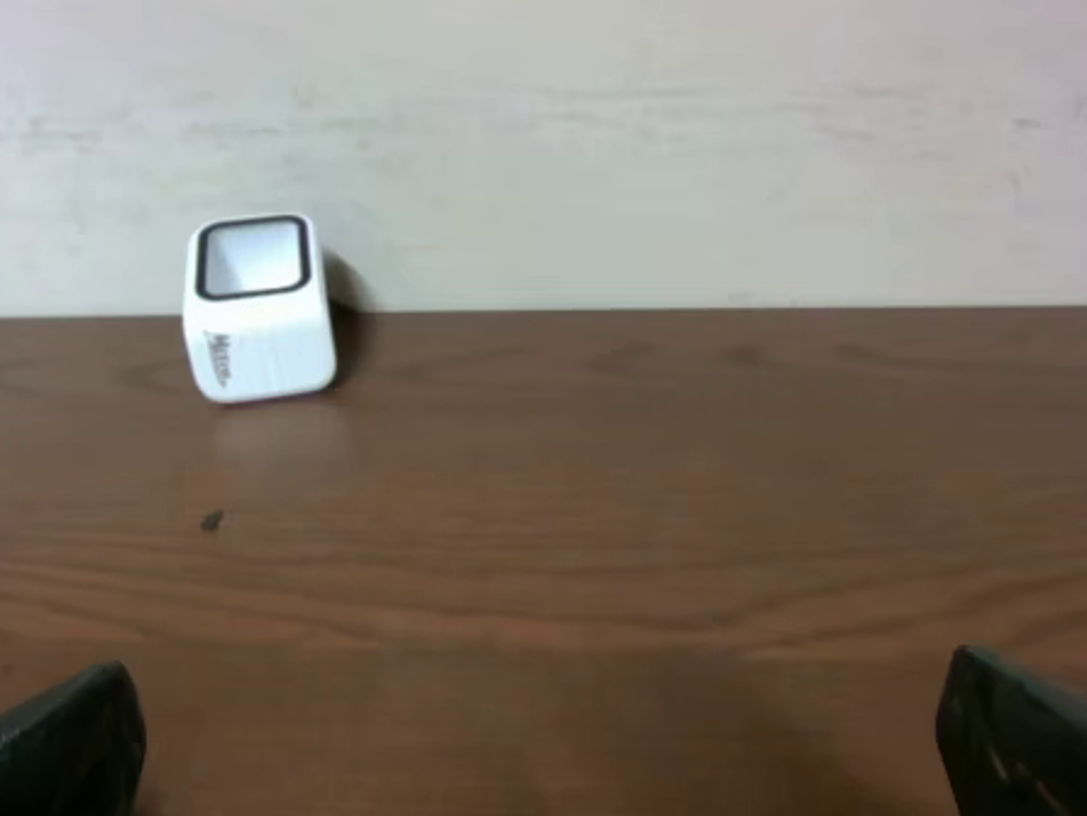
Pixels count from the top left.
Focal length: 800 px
Any idea how wide the scanner is in inches? A rough figure will do. Digits only.
3
